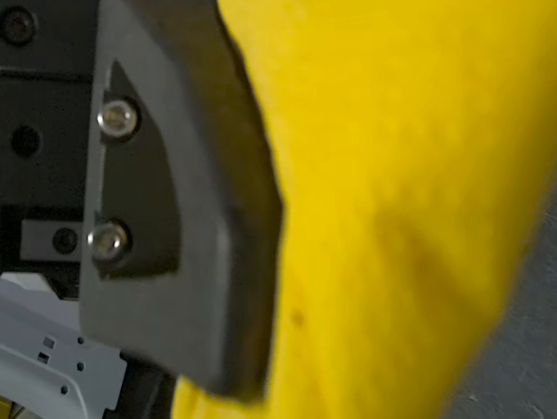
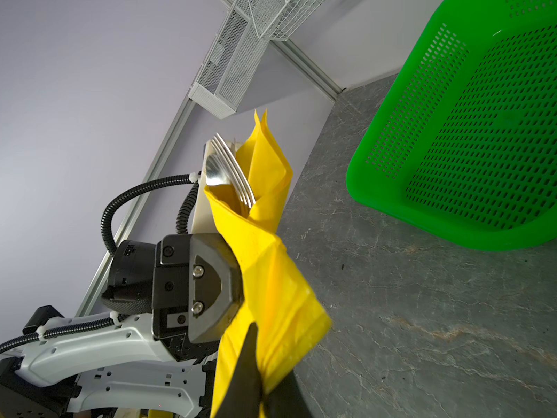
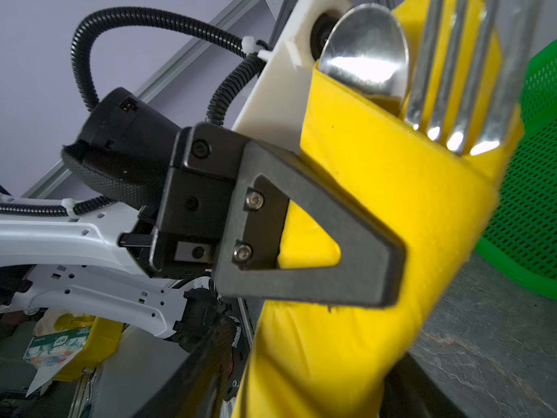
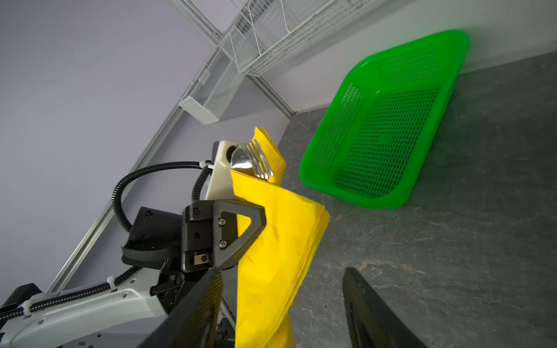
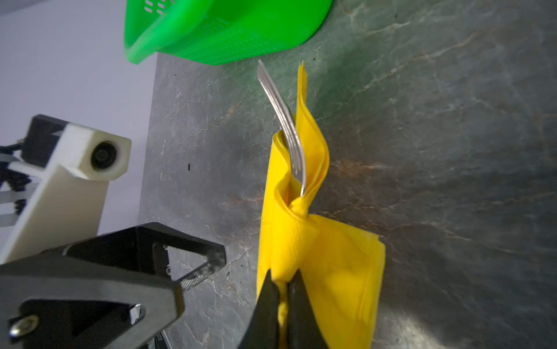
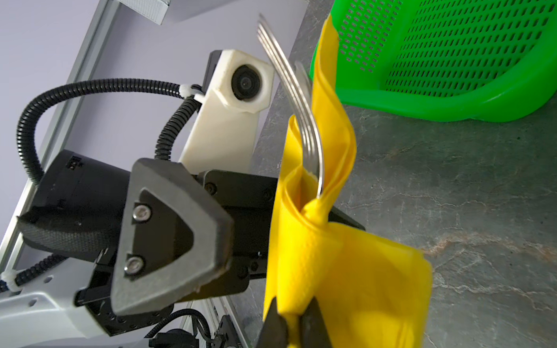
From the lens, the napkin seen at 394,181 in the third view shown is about 0.057 metres away.
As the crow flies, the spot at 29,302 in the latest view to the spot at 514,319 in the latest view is 0.388 metres.
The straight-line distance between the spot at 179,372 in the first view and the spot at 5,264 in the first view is 0.075 metres.
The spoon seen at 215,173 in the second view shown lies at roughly 0.153 metres from the camera.
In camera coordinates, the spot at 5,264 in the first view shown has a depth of 0.122 metres.
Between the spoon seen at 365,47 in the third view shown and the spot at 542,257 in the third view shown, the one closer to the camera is the spoon seen at 365,47 in the third view shown.
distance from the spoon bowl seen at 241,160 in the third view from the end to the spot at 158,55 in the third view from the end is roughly 0.643 metres
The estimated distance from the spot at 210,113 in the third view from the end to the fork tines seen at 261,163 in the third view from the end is 0.453 metres.
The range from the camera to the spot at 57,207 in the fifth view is 0.119 metres.
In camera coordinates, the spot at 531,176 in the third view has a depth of 0.323 metres.
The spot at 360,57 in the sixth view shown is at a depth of 0.353 metres.
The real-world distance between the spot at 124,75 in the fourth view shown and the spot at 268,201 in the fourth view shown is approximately 0.678 metres.
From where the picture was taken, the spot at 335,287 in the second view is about 0.466 metres away.
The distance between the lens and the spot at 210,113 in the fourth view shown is 0.570 metres.
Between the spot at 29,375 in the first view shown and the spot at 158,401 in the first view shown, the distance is 0.359 metres.
